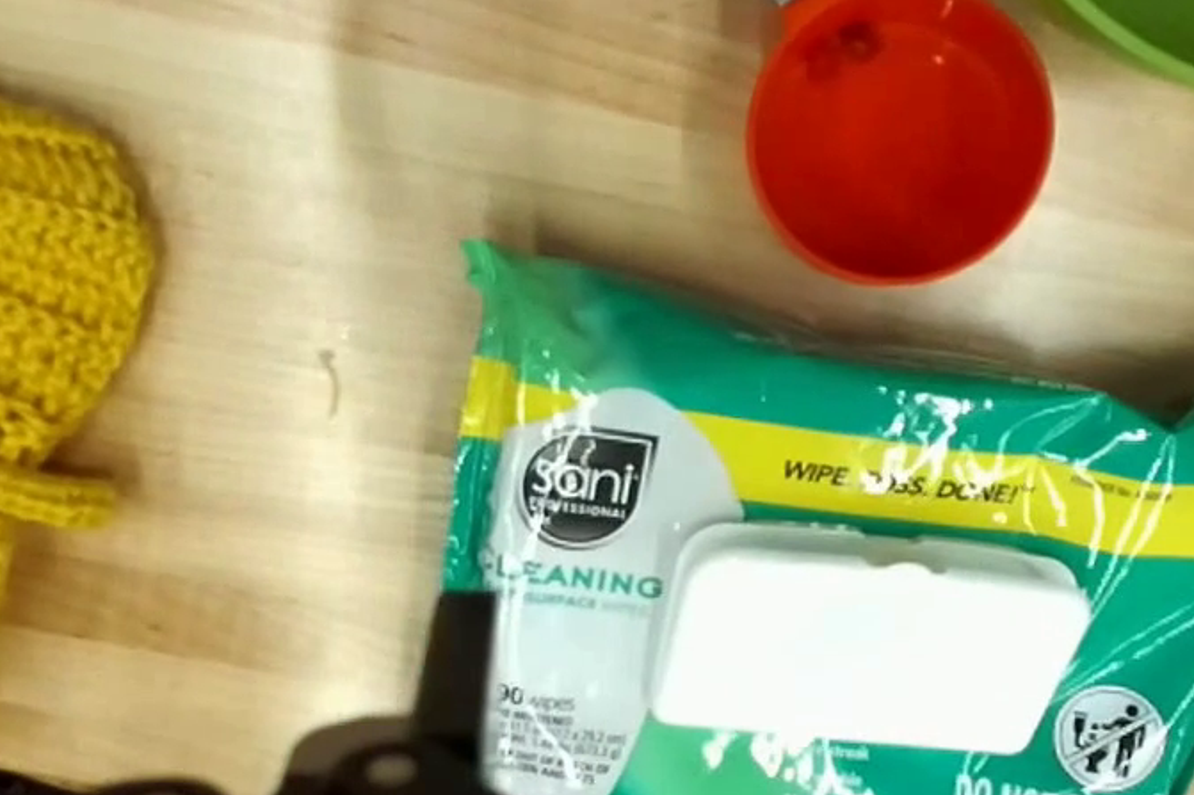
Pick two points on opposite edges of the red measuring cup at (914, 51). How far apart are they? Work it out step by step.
Physical span ≈ 6.3 cm
Edge pixels: (754, 88), (1014, 28)
Span in the image = √((1014 − 754)² + (88 − 28)²) = 267 px
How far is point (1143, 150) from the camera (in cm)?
35.9
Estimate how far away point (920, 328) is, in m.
0.374
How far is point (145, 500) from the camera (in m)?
0.389
